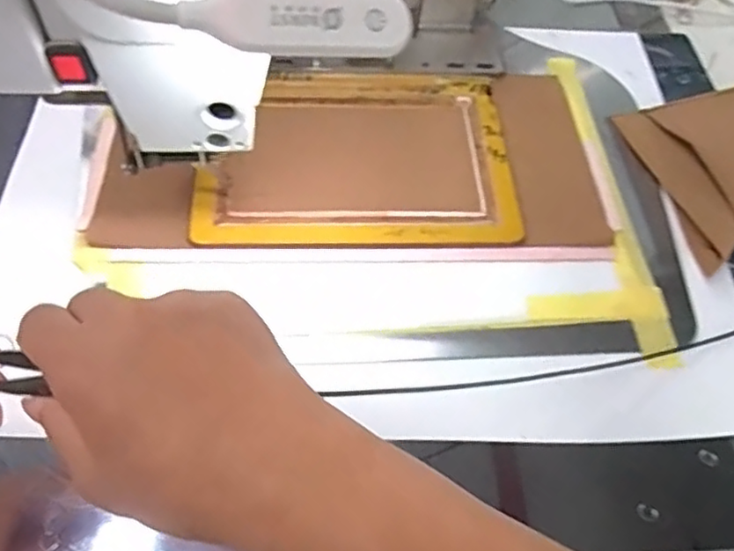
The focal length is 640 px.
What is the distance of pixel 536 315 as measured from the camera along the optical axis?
42.2 cm

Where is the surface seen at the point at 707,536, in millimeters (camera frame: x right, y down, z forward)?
(189, 145, 351)

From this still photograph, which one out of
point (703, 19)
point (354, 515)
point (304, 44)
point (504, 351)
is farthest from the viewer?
point (703, 19)

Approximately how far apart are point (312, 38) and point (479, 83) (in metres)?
0.275

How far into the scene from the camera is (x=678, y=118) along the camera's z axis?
0.527 metres

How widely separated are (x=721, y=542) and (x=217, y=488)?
11.53 inches

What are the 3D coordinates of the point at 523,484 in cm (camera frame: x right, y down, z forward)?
(8.9, 11.9, 36.3)

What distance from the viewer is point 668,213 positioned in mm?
471

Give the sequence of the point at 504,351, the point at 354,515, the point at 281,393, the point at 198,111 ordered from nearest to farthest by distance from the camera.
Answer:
1. the point at 354,515
2. the point at 281,393
3. the point at 198,111
4. the point at 504,351

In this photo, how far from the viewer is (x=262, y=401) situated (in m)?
0.226

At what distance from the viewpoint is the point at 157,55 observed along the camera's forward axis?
31.8 cm

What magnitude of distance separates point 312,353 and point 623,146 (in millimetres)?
311

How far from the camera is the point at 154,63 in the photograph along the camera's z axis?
0.322 metres

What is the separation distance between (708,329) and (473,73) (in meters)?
0.270

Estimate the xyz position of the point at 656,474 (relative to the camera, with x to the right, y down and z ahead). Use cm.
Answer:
(16.7, 11.5, 36.7)

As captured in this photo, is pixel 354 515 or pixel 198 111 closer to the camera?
pixel 354 515

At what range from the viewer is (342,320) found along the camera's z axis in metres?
0.408

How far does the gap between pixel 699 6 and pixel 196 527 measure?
0.709 metres

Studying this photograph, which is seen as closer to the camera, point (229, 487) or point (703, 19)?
point (229, 487)

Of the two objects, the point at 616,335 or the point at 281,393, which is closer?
the point at 281,393

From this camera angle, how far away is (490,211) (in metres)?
0.464

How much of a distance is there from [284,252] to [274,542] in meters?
0.249

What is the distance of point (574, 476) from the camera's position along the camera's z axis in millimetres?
364
